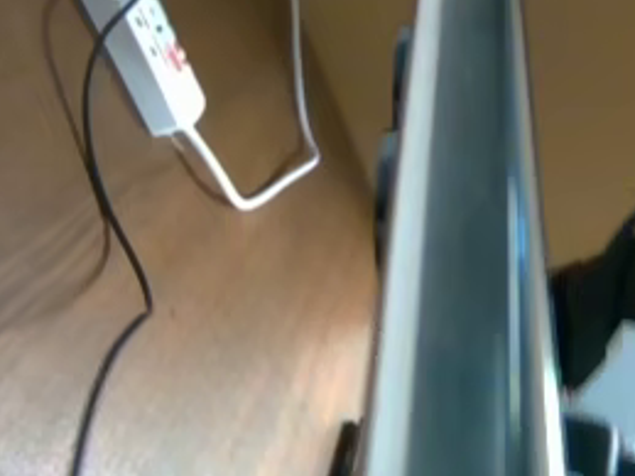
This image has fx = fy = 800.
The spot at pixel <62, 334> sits 48 centimeters from the camera.
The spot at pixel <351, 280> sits 91 centimeters from the camera.
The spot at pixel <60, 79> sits 54 centimeters from the camera.
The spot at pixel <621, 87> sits 87 centimeters from the camera.
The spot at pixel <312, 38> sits 97 centimeters from the camera.
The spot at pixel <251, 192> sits 74 centimeters from the camera.
